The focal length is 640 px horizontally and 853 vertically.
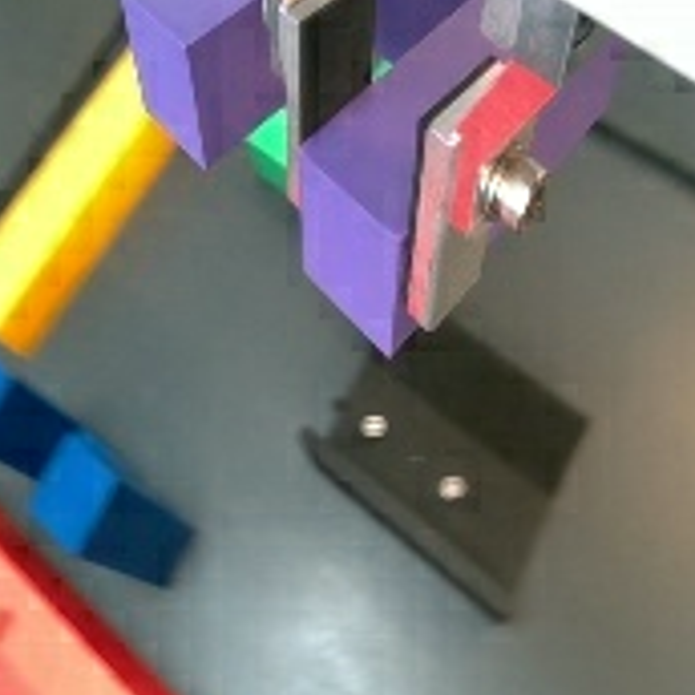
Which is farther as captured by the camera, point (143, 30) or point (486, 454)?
point (486, 454)

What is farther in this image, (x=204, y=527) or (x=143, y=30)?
(x=204, y=527)

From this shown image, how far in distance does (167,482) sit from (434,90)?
0.274 m

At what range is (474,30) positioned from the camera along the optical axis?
0.170m

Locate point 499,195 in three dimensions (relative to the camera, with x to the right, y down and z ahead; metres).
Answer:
(0.028, -0.021, 0.116)

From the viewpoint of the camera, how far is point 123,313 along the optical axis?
16.17 inches

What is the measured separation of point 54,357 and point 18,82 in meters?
0.154

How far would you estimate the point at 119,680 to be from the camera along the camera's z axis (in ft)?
0.974

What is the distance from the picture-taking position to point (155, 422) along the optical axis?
0.386 meters

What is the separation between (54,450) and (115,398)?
59 mm

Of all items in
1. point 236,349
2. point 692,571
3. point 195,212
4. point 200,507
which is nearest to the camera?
point 692,571

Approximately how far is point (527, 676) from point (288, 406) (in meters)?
0.172

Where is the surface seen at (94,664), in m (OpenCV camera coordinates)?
(-0.120, 0.114, 0.297)

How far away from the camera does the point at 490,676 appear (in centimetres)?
32.5

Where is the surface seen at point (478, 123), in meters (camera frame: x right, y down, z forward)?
(0.024, -0.031, 0.116)

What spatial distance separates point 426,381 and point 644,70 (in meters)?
0.194

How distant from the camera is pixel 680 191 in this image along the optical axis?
1.274 feet

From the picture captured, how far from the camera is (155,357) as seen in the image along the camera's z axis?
39.9 centimetres

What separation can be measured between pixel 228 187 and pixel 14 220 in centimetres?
13.6

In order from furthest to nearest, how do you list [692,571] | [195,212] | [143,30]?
[195,212] > [692,571] > [143,30]

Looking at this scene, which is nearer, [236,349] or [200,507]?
[200,507]

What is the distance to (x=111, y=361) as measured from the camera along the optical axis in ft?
1.318

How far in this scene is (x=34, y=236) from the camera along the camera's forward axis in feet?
1.283
